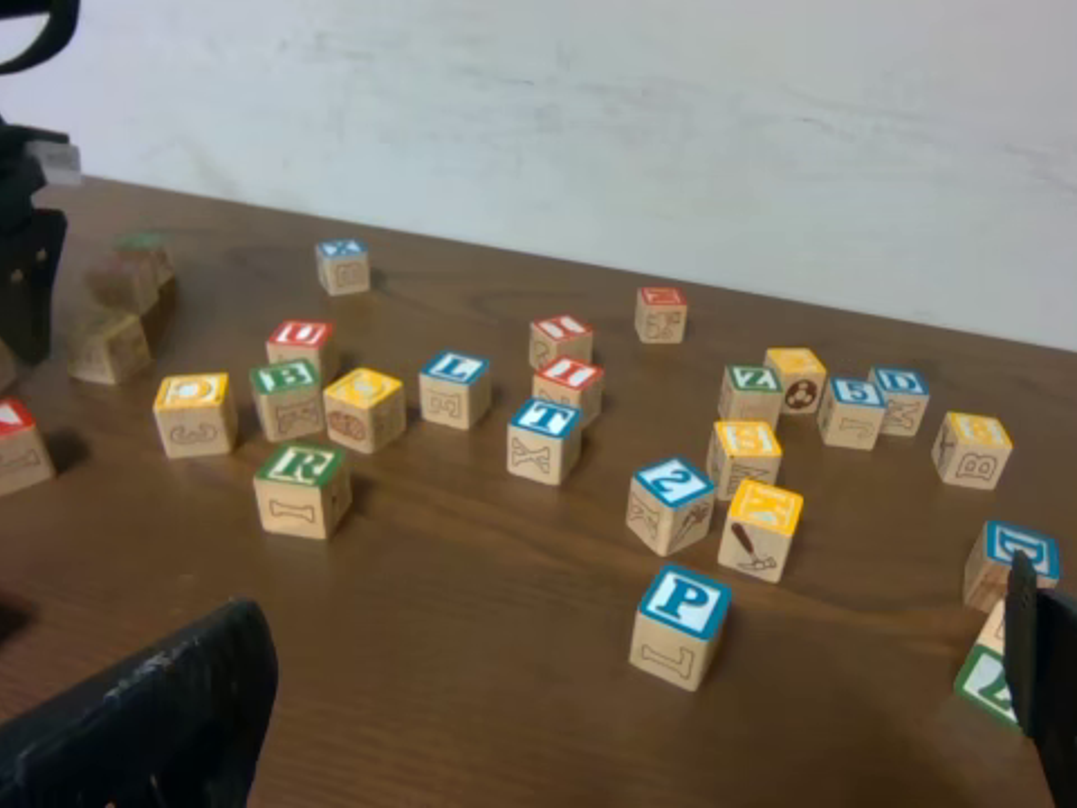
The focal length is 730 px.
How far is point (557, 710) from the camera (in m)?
0.27
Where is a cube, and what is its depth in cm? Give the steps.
Position in the image: (689, 598)
Edge pixels: (658, 676), (698, 576)
Span in pixels = sqrt((698 - 658)**2 + (676 - 576)**2) = 108 px
Real span ~ 4.1 cm
Depth = focal length * real span / span in pixels = 730 * 4.1 / 108 = 27.7 cm
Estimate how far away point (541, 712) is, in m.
0.27
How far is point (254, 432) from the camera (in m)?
0.39
